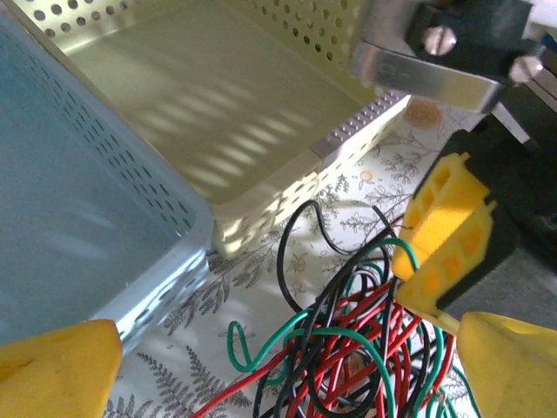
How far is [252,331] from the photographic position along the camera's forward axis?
0.21 metres

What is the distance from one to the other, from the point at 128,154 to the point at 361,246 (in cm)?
16.3

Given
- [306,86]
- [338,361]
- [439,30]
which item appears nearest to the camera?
[439,30]

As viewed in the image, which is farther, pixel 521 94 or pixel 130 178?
pixel 130 178

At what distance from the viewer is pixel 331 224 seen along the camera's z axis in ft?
0.82

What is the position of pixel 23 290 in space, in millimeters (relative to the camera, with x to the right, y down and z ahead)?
(-160, 50, 207)

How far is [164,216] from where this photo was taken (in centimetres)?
20.4

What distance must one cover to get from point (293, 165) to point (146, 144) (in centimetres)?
7.5

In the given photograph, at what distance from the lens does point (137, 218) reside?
237 millimetres

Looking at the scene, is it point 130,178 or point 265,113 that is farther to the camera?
point 265,113

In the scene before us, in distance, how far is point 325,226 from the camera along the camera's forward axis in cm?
24.9

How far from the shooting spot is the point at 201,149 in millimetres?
271

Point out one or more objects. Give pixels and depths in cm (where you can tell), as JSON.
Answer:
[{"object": "cables", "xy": [348, 348]}, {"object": "table", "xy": [252, 270], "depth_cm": 22.8}]

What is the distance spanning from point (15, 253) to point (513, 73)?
0.27m

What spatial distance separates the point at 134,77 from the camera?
1.004 feet

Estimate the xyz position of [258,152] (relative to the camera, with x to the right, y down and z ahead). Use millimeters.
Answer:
(-18, -46, 275)

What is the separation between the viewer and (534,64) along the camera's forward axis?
7.3 centimetres

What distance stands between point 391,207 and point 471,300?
0.531 ft
